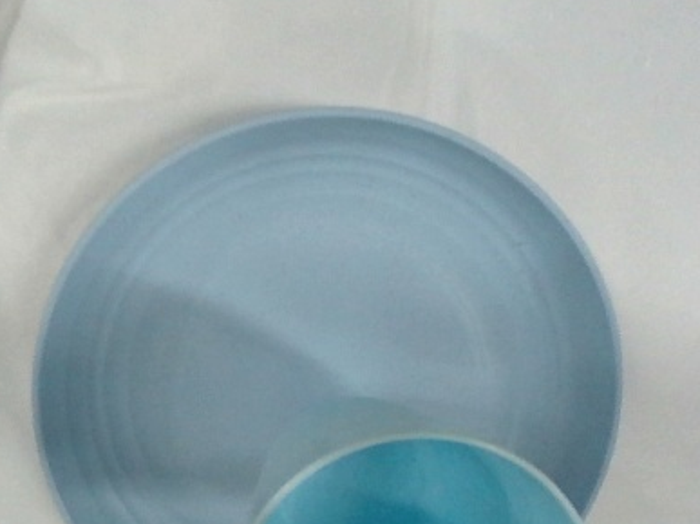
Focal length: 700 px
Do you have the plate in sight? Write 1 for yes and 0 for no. 1
